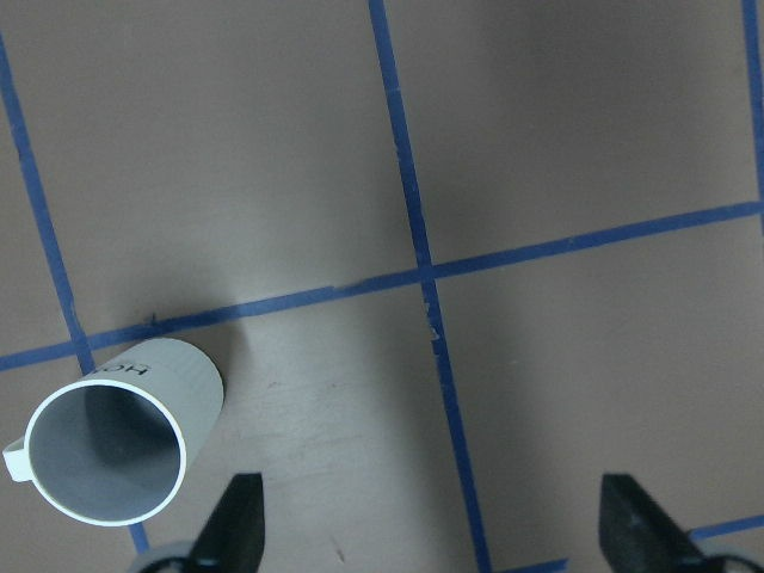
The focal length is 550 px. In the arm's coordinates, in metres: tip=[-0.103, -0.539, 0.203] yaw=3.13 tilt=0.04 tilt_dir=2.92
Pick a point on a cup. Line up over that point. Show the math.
Cup: pixel (108, 448)
Going straight down, the gripper lands at: (391, 332)
Gap right in the picture ~ -0.183 m
Gap up in the picture ~ -0.063 m
Picture right, in the arm's axes = (cos(yaw), sin(yaw)) = (cos(3.13), sin(3.13)) = (-1.000, 0.012)
Picture up, in the arm's axes = (-sin(yaw), cos(yaw)) = (-0.012, -1.000)
Move = gap right * picture right + gap up * picture up = -0.183 * (-1.000, 0.012) + (-0.063) * (-0.012, -1.000) = (0.184, 0.061) m
New position = tip + move = (-0.103, -0.539) + (0.184, 0.061) = (0.081, -0.478) m
Distance to move = sqrt(0.184**2 + 0.061**2) = 0.194 m
Lined up before the move (within 0.02 m)? 0.194 >= 0.02, so no
